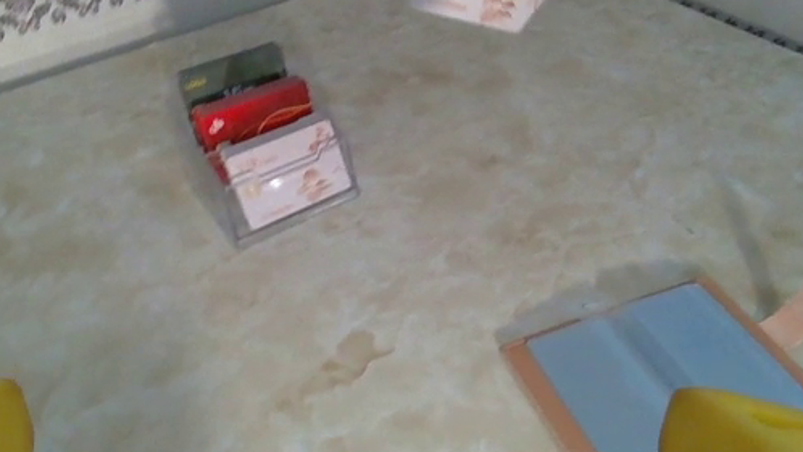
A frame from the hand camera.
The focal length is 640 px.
Does the reddish card at 244,115 lie left or right of the jaws?
Answer:
left
Along the gripper's pointing direction, how far is the fingertip plane from the reddish card at 244,115?
Answer:
37.3 cm
